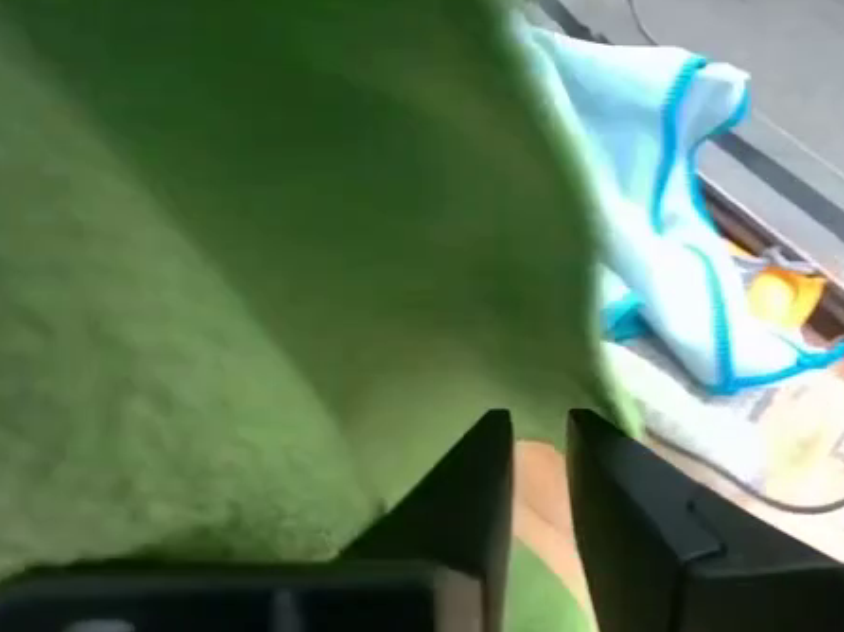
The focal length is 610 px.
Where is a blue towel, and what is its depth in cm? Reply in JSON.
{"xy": [642, 99], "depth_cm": 28.0}
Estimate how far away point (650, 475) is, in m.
0.078
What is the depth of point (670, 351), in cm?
27.7
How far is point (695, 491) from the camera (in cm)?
7.4
